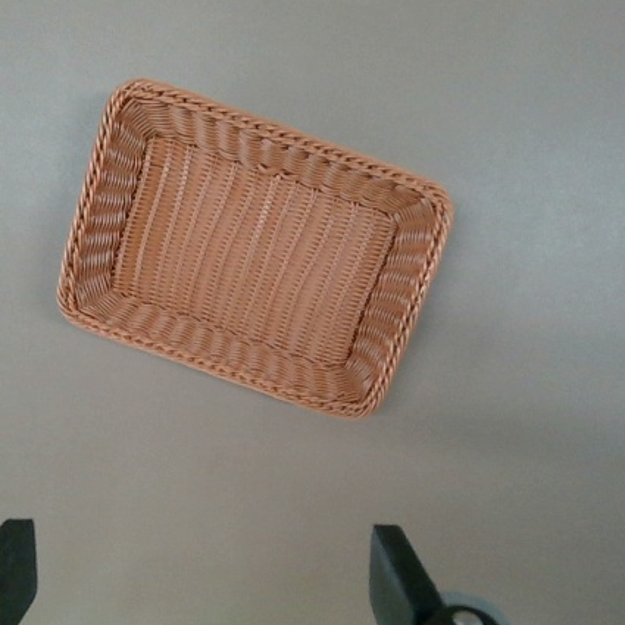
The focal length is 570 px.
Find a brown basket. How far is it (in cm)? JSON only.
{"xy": [243, 249], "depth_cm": 61.1}
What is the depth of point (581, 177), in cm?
58.7
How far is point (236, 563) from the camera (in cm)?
68.6
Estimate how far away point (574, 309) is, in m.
0.613
